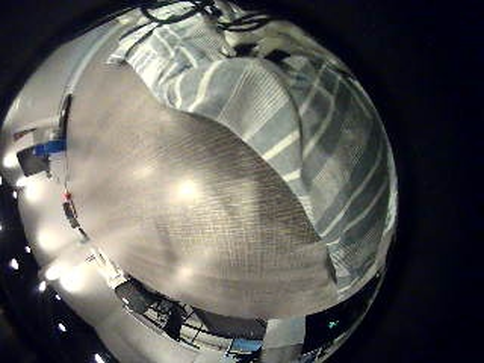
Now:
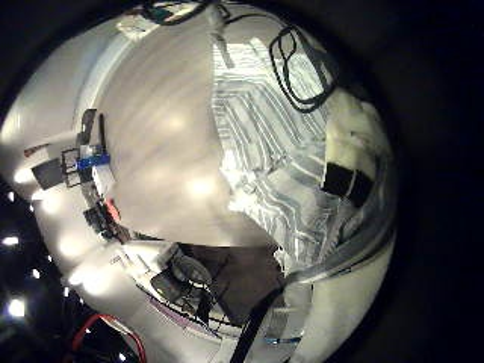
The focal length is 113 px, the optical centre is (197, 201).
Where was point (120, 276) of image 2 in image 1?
[94, 275]
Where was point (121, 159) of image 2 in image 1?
[70, 145]
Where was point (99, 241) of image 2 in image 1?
[75, 236]
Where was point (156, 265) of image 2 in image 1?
[122, 272]
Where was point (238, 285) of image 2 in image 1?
hidden
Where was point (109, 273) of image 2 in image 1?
[84, 271]
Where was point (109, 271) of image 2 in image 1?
[84, 269]
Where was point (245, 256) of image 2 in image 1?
hidden
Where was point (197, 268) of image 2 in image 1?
hidden
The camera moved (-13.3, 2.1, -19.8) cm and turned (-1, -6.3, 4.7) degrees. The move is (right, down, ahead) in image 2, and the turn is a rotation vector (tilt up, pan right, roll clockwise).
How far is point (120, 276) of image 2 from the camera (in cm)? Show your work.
Match in image 1: (94, 275)
Lens distortion: too large to triangulate
Depth ≈ 315.3 cm
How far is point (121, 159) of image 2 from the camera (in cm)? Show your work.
Match in image 1: (70, 145)
Lens distortion: too large to triangulate
Depth ≈ 53.8 cm
